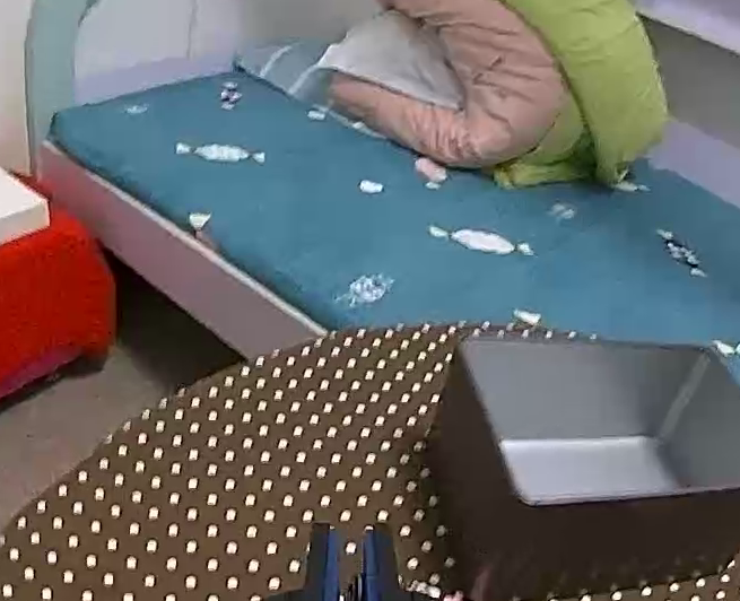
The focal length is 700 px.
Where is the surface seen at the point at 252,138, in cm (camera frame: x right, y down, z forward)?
(-23.2, -32.8, 135.4)

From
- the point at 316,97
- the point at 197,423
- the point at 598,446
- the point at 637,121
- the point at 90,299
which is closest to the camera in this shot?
the point at 197,423

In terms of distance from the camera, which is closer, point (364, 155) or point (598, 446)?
point (598, 446)

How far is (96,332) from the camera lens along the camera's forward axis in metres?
1.273

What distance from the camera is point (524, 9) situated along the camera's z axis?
127.5cm

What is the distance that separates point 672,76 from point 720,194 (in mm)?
324

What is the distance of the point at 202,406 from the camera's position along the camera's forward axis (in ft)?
1.083

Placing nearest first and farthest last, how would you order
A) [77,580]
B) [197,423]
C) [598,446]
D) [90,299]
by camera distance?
1. [77,580]
2. [197,423]
3. [598,446]
4. [90,299]

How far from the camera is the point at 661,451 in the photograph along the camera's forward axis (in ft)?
1.149

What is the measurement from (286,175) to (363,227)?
212 mm

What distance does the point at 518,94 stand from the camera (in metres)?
1.283

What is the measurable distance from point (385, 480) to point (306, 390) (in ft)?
0.226

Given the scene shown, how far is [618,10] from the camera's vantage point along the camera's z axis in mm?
1343

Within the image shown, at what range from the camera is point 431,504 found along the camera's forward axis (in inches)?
11.91

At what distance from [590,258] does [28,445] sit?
1.063 metres

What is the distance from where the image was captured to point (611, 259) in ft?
3.887

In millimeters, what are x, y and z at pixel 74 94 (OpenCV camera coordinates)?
(-627, -455, 1350)

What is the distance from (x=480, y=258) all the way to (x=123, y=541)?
90.3cm

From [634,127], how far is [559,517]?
131.4 cm

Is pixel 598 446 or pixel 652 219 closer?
pixel 598 446

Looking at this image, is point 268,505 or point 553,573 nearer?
point 553,573

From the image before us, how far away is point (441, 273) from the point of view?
3.395 feet

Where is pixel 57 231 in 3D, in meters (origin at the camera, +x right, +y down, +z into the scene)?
(-0.542, -0.130, 1.119)
